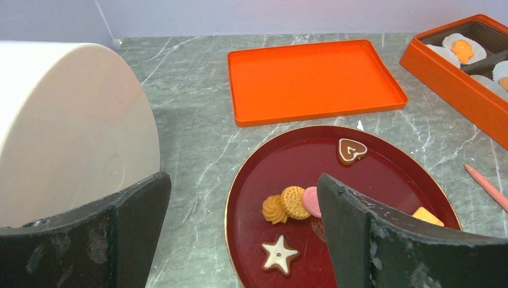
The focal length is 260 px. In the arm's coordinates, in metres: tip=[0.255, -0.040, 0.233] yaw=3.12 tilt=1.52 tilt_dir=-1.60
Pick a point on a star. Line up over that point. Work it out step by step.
Star: at (281, 254)
Spot straight below the gripper: (248, 262)
Gap right in the image ≈ 0.041 m
Gap up in the image ≈ 0.007 m
Image right, in the arm's axes = (cos(yaw), sin(yaw)) = (cos(3.12), sin(3.12)) = (-1.000, 0.022)
Image up, in the arm's axes = (-sin(yaw), cos(yaw)) = (-0.022, -1.000)
Move = gap right × image right + gap up × image up = 0.041 × (-1.000, 0.022) + 0.007 × (-0.022, -1.000) = (-0.041, -0.006) m
New position = tip + move = (0.255, -0.040) + (-0.041, -0.006) = (0.214, -0.046) m
Length of the move = √((-0.041)² + (-0.006)²) = 0.041 m
Lined up before the move (within 0.02 m)? 0.041 ≥ 0.02, so no
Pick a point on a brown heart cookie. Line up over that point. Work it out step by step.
Brown heart cookie: at (351, 150)
Spot straight below the gripper: (248, 262)
Gap right in the image ≈ 0.162 m
Gap up in the image ≈ 0.164 m
Image right, in the arm's axes = (cos(yaw), sin(yaw)) = (cos(3.12), sin(3.12)) = (-1.000, 0.022)
Image up, in the arm's axes = (-sin(yaw), cos(yaw)) = (-0.022, -1.000)
Move = gap right × image right + gap up × image up = 0.162 × (-1.000, 0.022) + 0.164 × (-0.022, -1.000) = (-0.166, -0.160) m
New position = tip + move = (0.255, -0.040) + (-0.166, -0.160) = (0.089, -0.200) m
Length of the move = √((-0.166)² + (-0.160)²) = 0.231 m
Lined up before the move (within 0.02 m)? 0.231 ≥ 0.02, so no
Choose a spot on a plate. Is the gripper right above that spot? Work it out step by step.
Plate: at (290, 161)
Spot straight below the gripper: (248, 262)
Gap right in the image ≈ 0.064 m
Gap up in the image ≈ 0.148 m
Image right, in the arm's axes = (cos(yaw), sin(yaw)) = (cos(3.12), sin(3.12)) = (-1.000, 0.022)
Image up, in the arm's axes = (-sin(yaw), cos(yaw)) = (-0.022, -1.000)
Move = gap right × image right + gap up × image up = 0.064 × (-1.000, 0.022) + 0.148 × (-0.022, -1.000) = (-0.067, -0.147) m
New position = tip + move = (0.255, -0.040) + (-0.067, -0.147) = (0.188, -0.187) m
Length of the move = √((-0.067)² + (-0.147)²) = 0.162 m
Lined up (within 0.02 m)? 0.162 ≥ 0.02, so no
